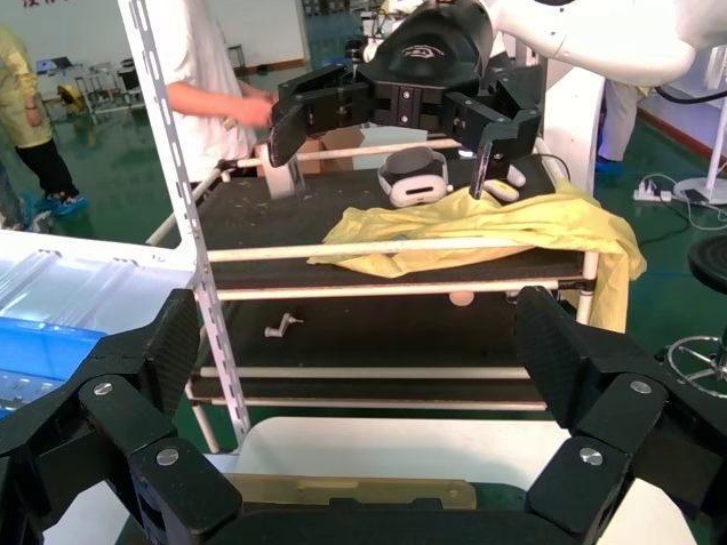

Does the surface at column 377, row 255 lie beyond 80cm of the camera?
Yep
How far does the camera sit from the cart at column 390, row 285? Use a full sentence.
As far as I can tell, the cart at column 390, row 285 is 112.7cm from the camera.
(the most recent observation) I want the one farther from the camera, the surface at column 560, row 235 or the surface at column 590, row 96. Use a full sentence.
Between the surface at column 560, row 235 and the surface at column 590, row 96, the one lying at greater depth is the surface at column 590, row 96.
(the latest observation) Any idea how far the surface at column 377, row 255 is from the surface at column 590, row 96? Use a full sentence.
In the real scene, the surface at column 377, row 255 and the surface at column 590, row 96 are separated by 149.2cm, point to point.
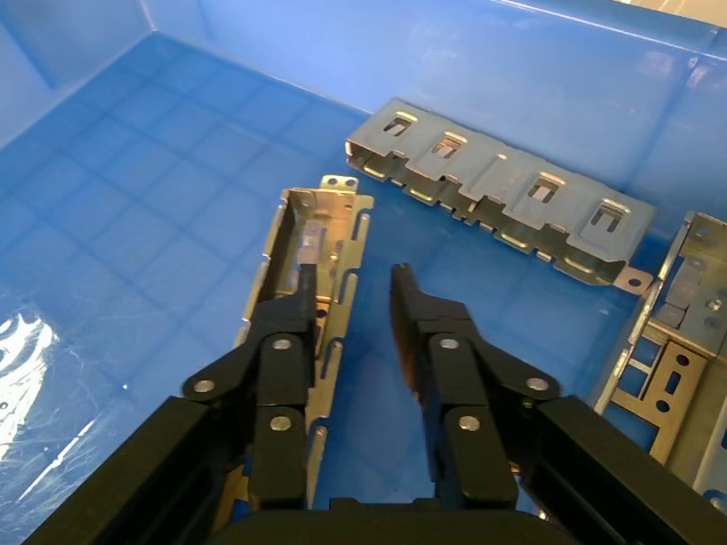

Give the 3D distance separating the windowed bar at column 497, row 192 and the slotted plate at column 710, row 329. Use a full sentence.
Between the windowed bar at column 497, row 192 and the slotted plate at column 710, row 329, the distance is 8.2cm.
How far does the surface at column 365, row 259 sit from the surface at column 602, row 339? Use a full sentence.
A string stretched from the surface at column 602, row 339 to the surface at column 365, row 259 would measure 8.9cm.
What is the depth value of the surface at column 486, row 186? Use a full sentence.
The surface at column 486, row 186 has a depth from the camera of 19.3cm.
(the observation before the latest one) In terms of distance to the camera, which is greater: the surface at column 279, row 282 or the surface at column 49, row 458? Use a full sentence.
Measured from the camera, the farther of the surface at column 279, row 282 and the surface at column 49, row 458 is the surface at column 279, row 282.
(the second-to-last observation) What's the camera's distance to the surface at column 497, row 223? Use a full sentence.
Seen from the camera, the surface at column 497, row 223 lies at a depth of 115.6cm.
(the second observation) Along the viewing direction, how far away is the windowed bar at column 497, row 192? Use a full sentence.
Looking through the camera, the windowed bar at column 497, row 192 is about 19.1cm away.
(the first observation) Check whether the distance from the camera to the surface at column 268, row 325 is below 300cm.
Yep
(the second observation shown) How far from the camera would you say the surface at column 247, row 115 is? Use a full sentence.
The scene depth at the surface at column 247, row 115 is 24.6cm.
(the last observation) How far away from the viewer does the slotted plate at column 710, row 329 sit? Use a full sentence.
The camera's distance to the slotted plate at column 710, row 329 comes out to 16.7cm.
